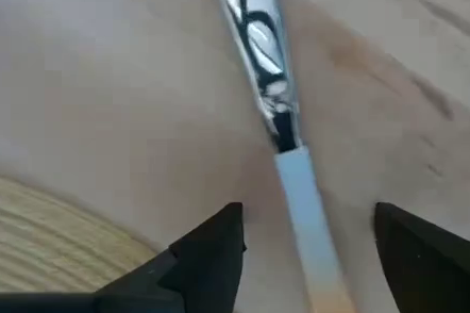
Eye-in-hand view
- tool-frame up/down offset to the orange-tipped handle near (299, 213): up 0.3cm
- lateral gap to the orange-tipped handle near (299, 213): left 0.5cm
